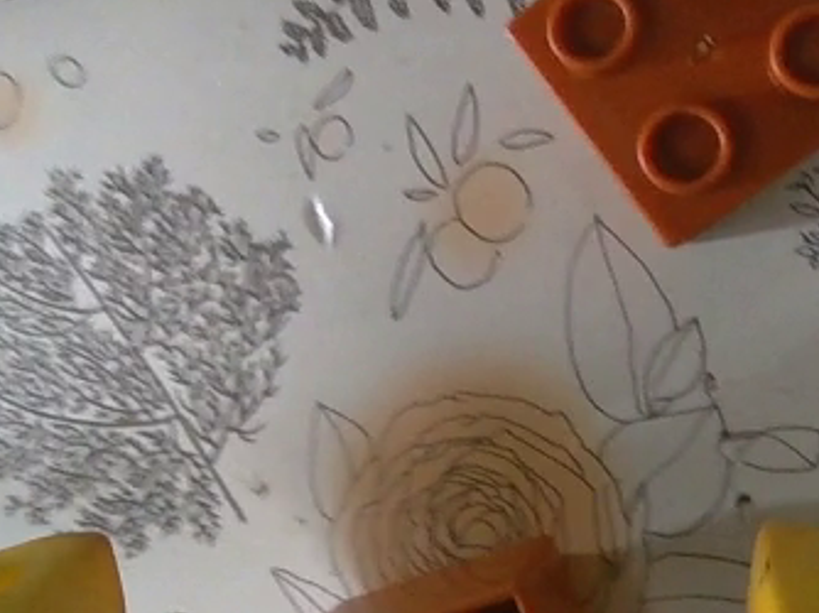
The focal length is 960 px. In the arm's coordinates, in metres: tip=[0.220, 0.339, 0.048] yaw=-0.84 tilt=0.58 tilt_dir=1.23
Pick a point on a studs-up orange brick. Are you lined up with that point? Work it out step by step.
Studs-up orange brick: at (714, 45)
Going straight down, the gripper lands at: (509, 498)
Gap right in the picture ≈ 0.028 m
Gap up in the picture ≈ 0.053 m
Picture right, in the arm's axes = (cos(yaw), sin(yaw)) = (cos(-0.84), sin(-0.84)) = (0.667, -0.745)
Picture up, in the arm's axes = (-sin(yaw), cos(yaw)) = (0.745, 0.667)
Move = gap right * picture right + gap up * picture up = 0.028 * (0.667, -0.745) + 0.053 * (0.745, 0.667) = (0.058, 0.014) m
New position = tip + move = (0.220, 0.339) + (0.058, 0.014) = (0.278, 0.353) m
Length of the move = sqrt(0.058^2 + 0.014^2) = 0.060 m
Lined up (within 0.02 m)? 0.060 >= 0.02, so no
